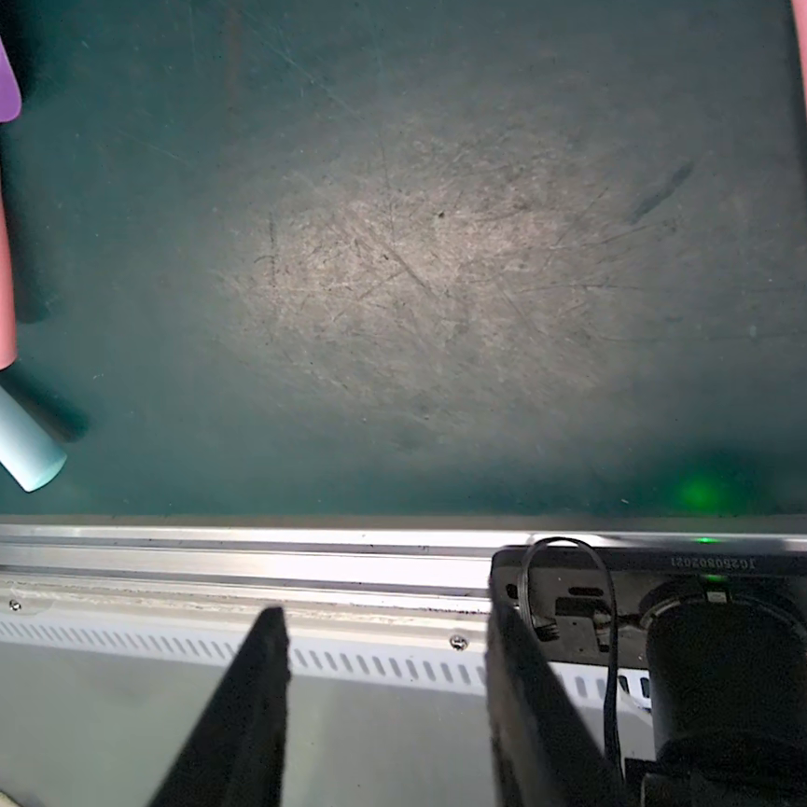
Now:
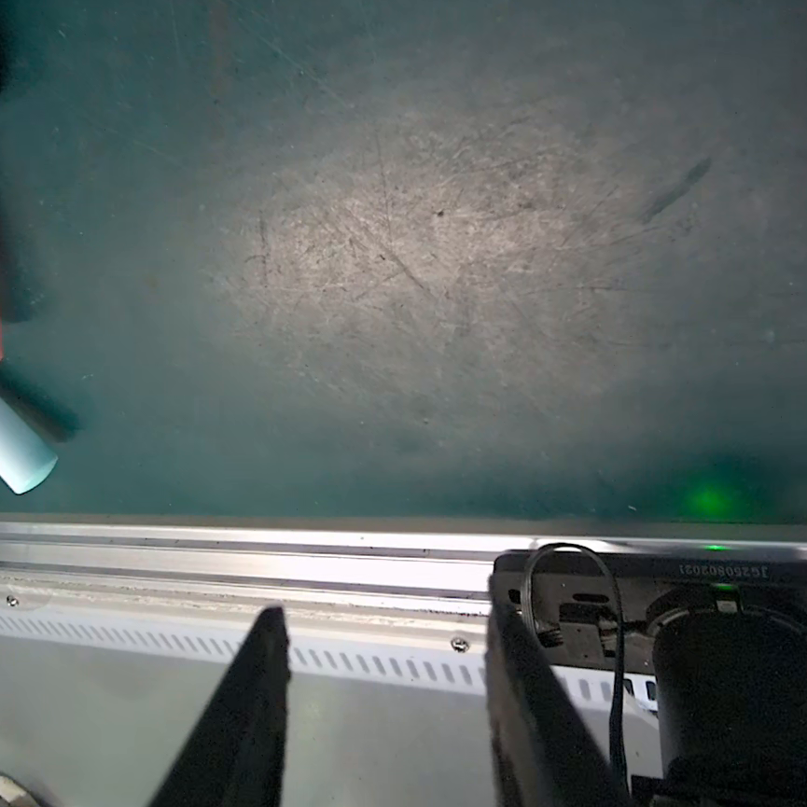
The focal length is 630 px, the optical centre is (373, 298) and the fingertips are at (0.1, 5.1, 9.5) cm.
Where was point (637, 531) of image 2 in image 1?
[630, 525]
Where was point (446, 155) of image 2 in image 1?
[447, 159]
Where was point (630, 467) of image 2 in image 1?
[622, 461]
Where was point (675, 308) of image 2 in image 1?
[663, 304]
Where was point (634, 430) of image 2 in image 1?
[626, 424]
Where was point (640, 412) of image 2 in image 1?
[631, 406]
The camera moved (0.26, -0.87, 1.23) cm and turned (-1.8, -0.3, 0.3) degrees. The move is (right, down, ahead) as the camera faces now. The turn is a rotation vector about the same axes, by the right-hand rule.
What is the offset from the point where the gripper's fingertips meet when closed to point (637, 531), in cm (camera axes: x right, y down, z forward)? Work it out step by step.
Match in image 1: (630, 525)
Lens distortion: small
With the camera's turn undone = (630, 525) rotated by (1.8, 0.3, -0.3) degrees = (632, 502)
Disparity in y = 502 − 531 = -29 px
Pixels from centre = 502 − 298 = 204 px
Depth = (focal length × move down − pixels from centre × move ahead) / disparity = (630 × (-0.87) − 204 × 1.23) / (-29) = (-548.1 − 250.92) / (-29) = -799.02 / (-29) = 27.6 cm
Right of the camera ≈ 11.6 cm
Down from the camera ≈ 9.5 cm
Offset = (right, down, depth) − fingertips = (11.6, 9.5, 27.6) − (0.1, 5.1, 9.5) = (11.5, 4.4, 18.1) cm
Between the fingers? no
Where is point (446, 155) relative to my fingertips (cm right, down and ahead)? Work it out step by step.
Match in image 1: (447, 159)
Lens distortion: small
With the camera's turn undone = (447, 159) rotated by (1.8, 0.3, -0.3) degrees = (450, 138)
Disparity in y = 138 − 155 = -17 px
Pixels from centre = 138 − 298 = -160 px
Depth = (focal length × move down − pixels from centre × move ahead) / disparity = (630 × (-0.87) − (-160) × 1.23) / (-17) = (-548.1 − (-196.8)) / (-17) = -351.3 / (-17) = 20.7 cm
Right of the camera ≈ 2.4 cm
Down from the camera ≈ -4.4 cm
Offset = (right, down, depth) − fingertips = (2.4, -4.4, 20.7) − (0.1, 5.1, 9.5) = (2.3, -9.5, 11.2) cm
Between the fingers? no
